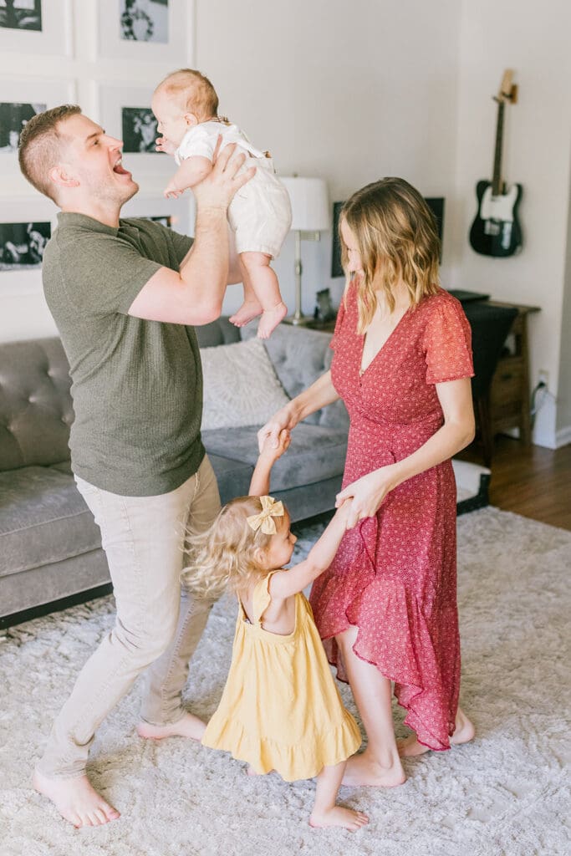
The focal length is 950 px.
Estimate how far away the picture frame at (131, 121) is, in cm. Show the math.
Edges: (101, 85), (170, 172)
Actual size ≈ 45.4 cm
Size in the image = sqrt((170 - 101)^2 + (172 - 85)^2) = 111 px
Distance = focal length * actual size / size in the image = 950 * 45.4 / 111 = 388.6 cm
